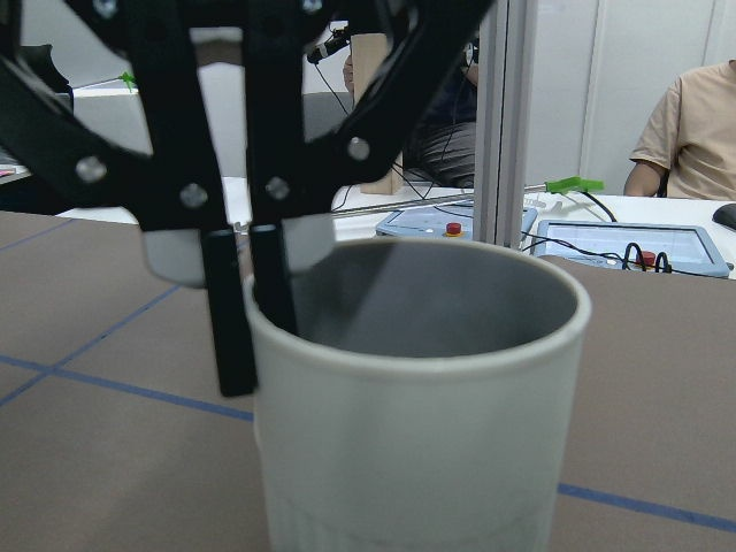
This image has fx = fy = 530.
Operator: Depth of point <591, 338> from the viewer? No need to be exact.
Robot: It's 550 mm away.
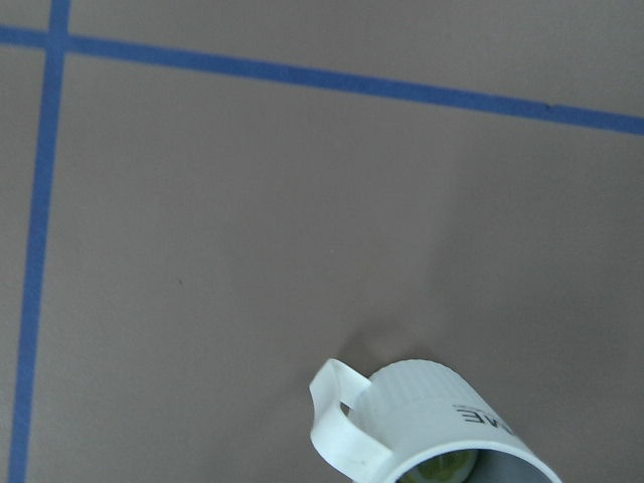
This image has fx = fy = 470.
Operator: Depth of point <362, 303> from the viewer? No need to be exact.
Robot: It's 261 mm away.
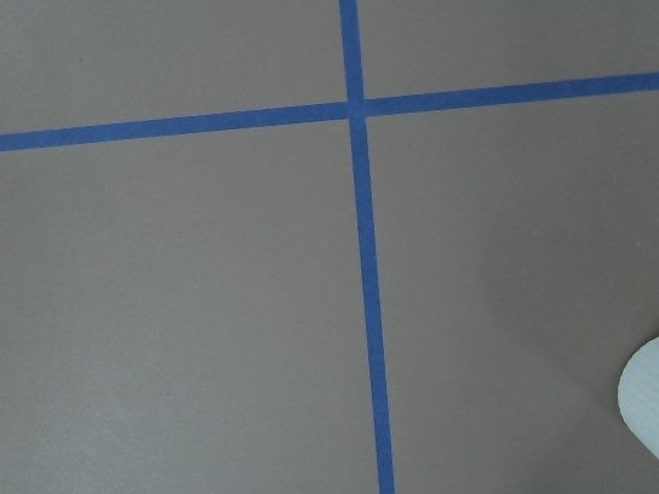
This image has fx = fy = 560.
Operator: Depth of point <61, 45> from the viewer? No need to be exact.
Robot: It's 323 mm away.
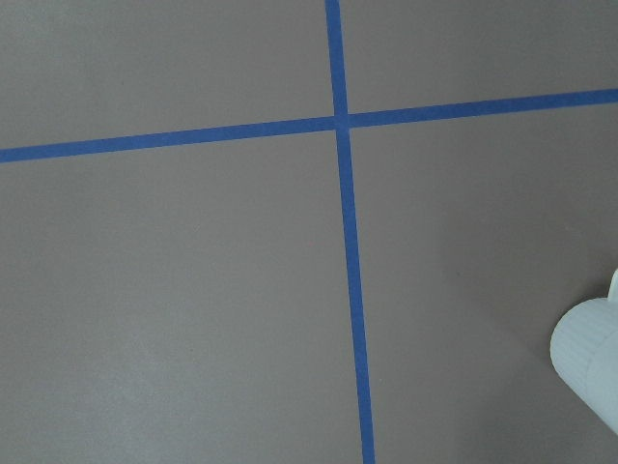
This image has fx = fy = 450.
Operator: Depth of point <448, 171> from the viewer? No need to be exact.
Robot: It's 327 mm away.
